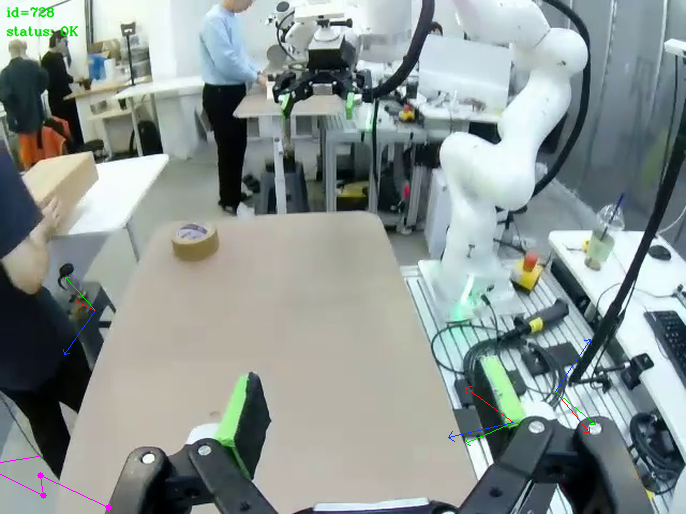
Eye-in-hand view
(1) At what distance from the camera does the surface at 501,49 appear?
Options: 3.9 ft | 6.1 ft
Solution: 6.1 ft
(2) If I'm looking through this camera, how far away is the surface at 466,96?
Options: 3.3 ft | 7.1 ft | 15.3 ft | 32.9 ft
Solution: 7.1 ft
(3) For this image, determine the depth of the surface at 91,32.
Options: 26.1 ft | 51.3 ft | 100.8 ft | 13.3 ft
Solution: 13.3 ft
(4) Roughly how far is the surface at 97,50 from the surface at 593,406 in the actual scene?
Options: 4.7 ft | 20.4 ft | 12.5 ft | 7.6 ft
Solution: 20.4 ft
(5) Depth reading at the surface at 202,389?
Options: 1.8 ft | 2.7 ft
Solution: 1.8 ft
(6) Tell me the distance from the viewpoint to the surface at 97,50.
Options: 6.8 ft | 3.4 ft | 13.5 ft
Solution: 13.5 ft
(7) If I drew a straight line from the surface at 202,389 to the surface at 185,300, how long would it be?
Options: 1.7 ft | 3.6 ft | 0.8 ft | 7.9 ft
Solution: 0.8 ft
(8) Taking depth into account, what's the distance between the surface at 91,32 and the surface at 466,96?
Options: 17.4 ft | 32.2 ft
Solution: 17.4 ft
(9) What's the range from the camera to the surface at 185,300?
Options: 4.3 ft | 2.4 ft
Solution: 2.4 ft
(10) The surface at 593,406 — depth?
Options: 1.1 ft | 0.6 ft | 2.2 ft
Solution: 2.2 ft
